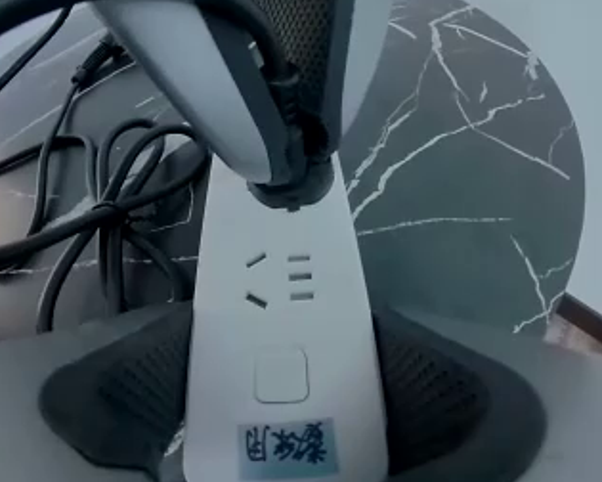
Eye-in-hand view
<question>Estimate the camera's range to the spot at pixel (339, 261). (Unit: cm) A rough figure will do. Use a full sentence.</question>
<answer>The estimated depth of the spot at pixel (339, 261) from the camera is 10cm.</answer>
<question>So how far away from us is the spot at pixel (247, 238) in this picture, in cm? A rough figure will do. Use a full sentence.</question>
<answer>From the lens, the spot at pixel (247, 238) is about 10cm away.</answer>
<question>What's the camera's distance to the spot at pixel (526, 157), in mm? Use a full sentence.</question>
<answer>The z-distance from the camera to the spot at pixel (526, 157) is 151mm.</answer>
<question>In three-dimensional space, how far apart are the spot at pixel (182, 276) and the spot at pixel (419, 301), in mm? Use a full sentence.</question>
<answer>The direct distance between the spot at pixel (182, 276) and the spot at pixel (419, 301) works out to 100mm.</answer>
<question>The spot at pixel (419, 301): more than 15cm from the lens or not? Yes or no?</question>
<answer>No.</answer>
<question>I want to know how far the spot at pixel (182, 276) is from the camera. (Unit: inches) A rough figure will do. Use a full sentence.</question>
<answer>Measured from the camera, the spot at pixel (182, 276) is 5in away.</answer>
